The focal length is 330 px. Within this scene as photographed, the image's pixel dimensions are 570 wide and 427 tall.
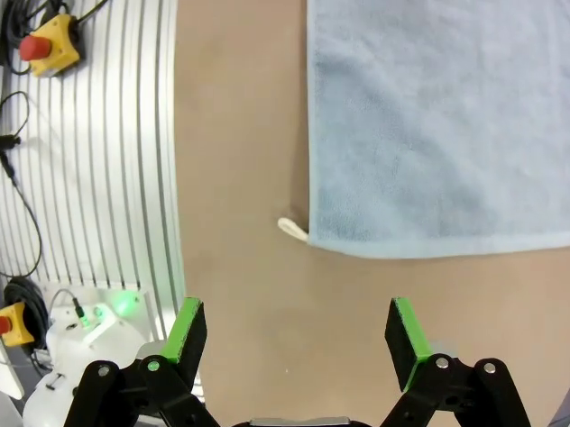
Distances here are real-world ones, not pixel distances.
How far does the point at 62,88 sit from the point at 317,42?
1.377 feet

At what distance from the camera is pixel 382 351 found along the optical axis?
0.324 meters

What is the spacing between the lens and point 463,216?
0.287m

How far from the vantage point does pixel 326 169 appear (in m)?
0.285

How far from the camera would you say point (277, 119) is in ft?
0.913

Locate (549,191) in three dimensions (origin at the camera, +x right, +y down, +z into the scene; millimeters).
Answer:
(289, -26, 274)

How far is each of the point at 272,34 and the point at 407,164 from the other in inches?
6.61

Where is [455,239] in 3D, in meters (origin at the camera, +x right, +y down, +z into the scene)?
(0.168, 0.025, 0.292)

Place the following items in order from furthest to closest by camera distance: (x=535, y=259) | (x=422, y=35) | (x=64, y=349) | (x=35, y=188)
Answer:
(x=35, y=188)
(x=64, y=349)
(x=535, y=259)
(x=422, y=35)

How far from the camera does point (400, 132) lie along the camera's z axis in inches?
10.79

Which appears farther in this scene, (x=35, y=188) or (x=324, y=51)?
(x=35, y=188)

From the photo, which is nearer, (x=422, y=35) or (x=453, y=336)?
(x=422, y=35)

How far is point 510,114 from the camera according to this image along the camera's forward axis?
261 millimetres

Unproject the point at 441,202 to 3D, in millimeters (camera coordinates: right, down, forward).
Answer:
(148, -11, 285)

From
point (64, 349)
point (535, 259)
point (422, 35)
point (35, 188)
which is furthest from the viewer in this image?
point (35, 188)

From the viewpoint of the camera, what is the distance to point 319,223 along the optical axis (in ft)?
0.968

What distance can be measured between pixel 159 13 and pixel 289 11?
0.827 feet

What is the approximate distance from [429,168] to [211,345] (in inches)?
11.37

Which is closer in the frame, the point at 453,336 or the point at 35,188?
the point at 453,336

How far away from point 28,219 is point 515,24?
0.774 meters

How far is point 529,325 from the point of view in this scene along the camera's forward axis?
31.1 cm

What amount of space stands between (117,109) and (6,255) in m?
0.408

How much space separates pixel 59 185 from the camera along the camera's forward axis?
1.473 feet
